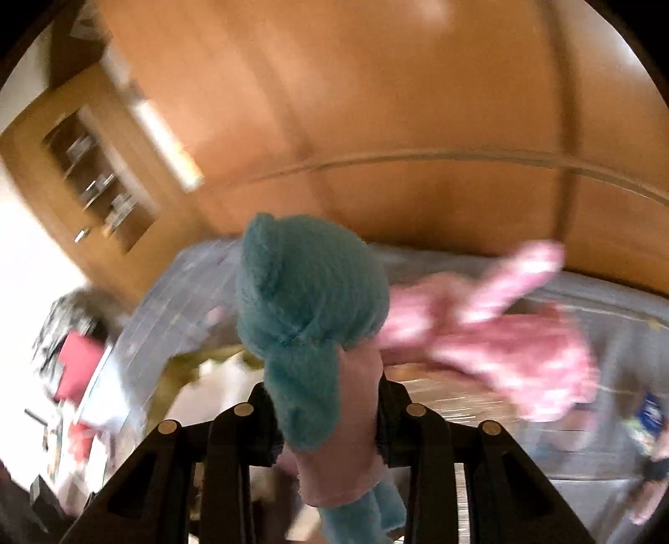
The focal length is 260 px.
how far away is the spot at column 409, row 107 from the camera in this shot
[mm]
239
how far away is the spot at column 451, row 203 from the camera in this shot
[mm]
321
how far away is the spot at column 427, row 145 from the camera in this shot
[mm]
271
how far away is the spot at column 189, row 288 from the camera in this shot
[mm]
638
